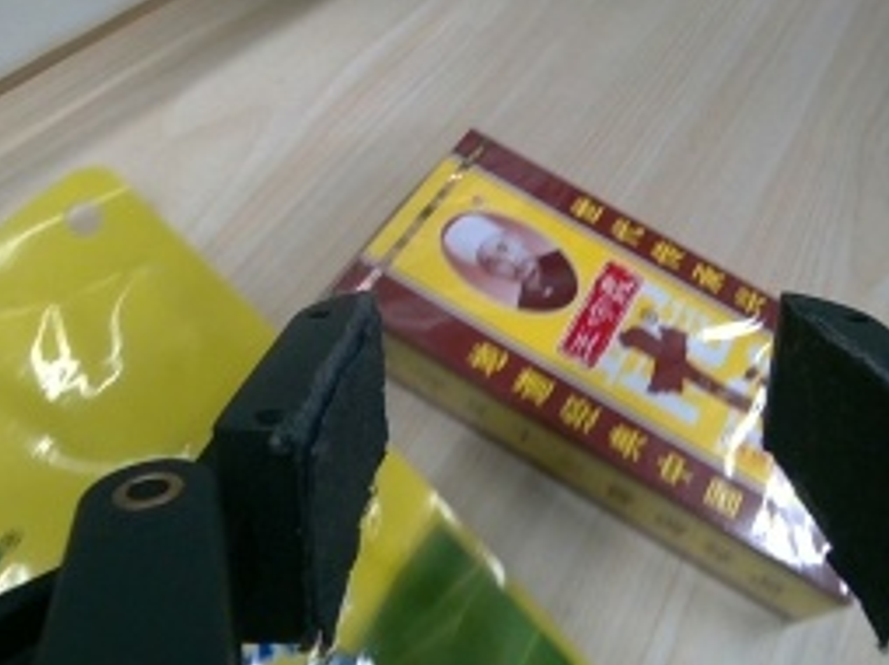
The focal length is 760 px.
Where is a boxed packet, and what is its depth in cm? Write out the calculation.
Location: (575, 330)
Opposite edges: (566, 482), (704, 259)
Size in the image = sqrt((704 - 566)**2 + (482 - 259)**2) = 262 px
Physical size ~ 6.1 cm
Distance from the camera = focal length * physical size / size in the image = 760 * 6.1 / 262 = 17.7 cm
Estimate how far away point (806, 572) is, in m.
0.146
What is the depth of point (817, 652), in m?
0.163
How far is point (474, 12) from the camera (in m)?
0.245
